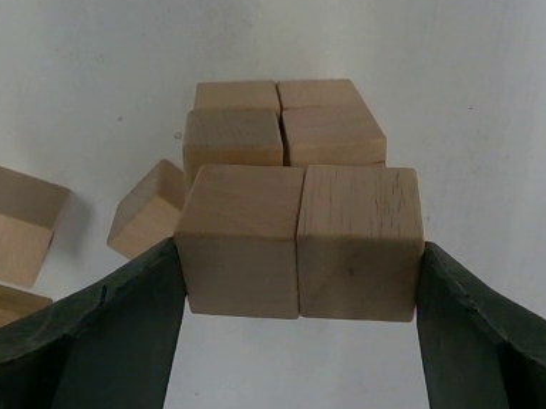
Pushing the wood block at (360, 240) over toward the cube at (10, 215): left or right, camera view? -> left
To close the sideways distance to the cube at (10, 215), should the arm shift right or left as seen by the wrist camera? -> left
